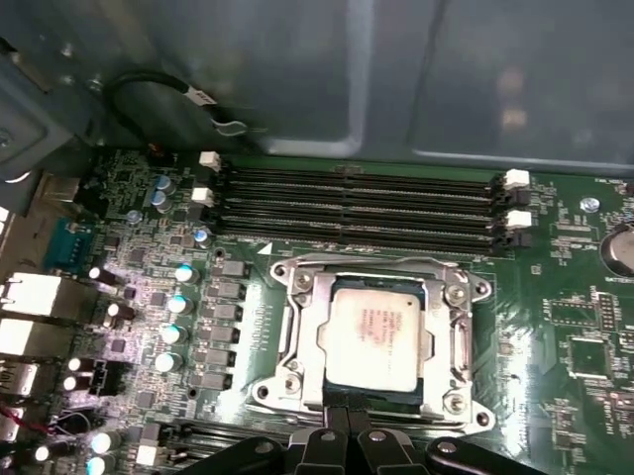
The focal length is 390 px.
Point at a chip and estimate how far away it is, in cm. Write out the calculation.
Location: (369, 338)
Opposite edges: (318, 336), (418, 342)
Size in pixels = √((418 - 318)² + (342 - 336)²) = 100 px
Actual size ≈ 4.3 cm
Depth = focal length · actual size / size in pixels = 390 · 4.3 / 100 = 16.8 cm
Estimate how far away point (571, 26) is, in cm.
12.0
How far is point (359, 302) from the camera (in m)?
0.176
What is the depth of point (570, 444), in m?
0.159
